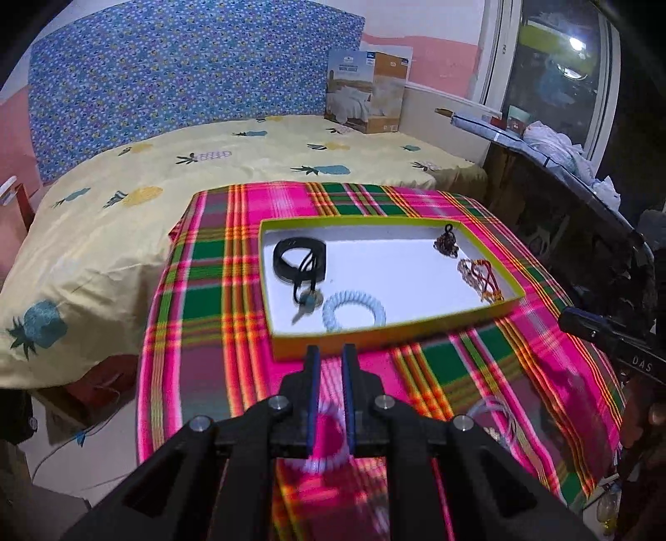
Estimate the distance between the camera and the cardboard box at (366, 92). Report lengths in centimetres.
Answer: approximately 108.6cm
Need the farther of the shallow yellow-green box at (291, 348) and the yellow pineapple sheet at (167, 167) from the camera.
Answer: the yellow pineapple sheet
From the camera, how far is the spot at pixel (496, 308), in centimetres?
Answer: approximately 22.0cm
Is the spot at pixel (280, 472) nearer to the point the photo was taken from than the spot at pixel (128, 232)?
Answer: yes
